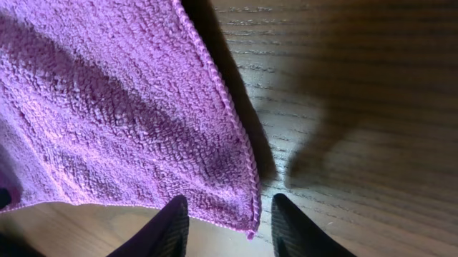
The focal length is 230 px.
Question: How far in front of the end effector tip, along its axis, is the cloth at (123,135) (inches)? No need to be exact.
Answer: Approx. 1 inch.

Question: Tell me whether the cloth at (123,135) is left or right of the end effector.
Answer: Left.

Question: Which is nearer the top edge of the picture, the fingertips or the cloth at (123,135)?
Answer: The cloth at (123,135) is nearer the top of the picture than the fingertips.

